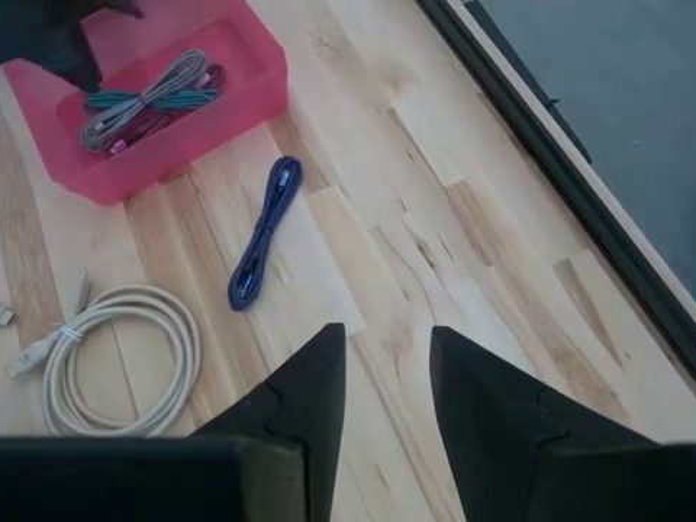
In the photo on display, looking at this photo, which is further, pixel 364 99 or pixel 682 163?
pixel 682 163

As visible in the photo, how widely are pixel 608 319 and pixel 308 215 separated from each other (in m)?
0.296

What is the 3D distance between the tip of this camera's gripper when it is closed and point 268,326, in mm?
343

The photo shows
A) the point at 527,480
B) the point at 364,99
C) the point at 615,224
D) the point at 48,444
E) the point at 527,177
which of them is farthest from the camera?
the point at 364,99

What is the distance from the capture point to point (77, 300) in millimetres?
456

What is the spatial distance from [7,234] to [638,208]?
152.8 cm

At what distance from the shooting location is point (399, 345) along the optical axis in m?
0.426

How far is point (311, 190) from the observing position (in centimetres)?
48.7

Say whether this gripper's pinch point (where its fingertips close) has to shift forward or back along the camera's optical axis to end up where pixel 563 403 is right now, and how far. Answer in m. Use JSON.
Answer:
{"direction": "back", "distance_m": 0.040}

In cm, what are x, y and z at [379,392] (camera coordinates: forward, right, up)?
(41.3, 2.7, -11.5)

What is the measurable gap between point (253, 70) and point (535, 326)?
41.2 centimetres

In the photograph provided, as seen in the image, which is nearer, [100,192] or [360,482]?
[360,482]

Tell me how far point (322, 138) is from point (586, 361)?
337mm

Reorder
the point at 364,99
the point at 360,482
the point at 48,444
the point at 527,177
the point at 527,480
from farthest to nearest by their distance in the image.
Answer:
1. the point at 364,99
2. the point at 527,177
3. the point at 360,482
4. the point at 527,480
5. the point at 48,444

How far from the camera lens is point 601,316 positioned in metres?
0.423

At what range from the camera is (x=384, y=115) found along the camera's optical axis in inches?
20.24

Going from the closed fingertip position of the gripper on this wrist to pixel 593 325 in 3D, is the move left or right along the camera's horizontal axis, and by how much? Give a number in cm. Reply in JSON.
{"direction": "right", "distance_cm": 21.0}

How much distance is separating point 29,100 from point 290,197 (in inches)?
12.13

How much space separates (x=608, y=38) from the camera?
1642mm

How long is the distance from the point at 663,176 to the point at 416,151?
4.259 ft

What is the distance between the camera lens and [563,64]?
1.613m

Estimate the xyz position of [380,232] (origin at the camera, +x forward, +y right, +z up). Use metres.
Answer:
(0.466, 0.032, 0.028)

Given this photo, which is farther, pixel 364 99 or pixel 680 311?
pixel 364 99

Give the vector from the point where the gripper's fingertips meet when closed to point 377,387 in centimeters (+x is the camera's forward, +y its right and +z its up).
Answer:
(30.5, 1.6, -9.2)

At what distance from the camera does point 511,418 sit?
6.6 cm

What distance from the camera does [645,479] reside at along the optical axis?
4.1 centimetres

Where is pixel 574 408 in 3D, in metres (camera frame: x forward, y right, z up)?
(0.068, 0.033, -0.021)
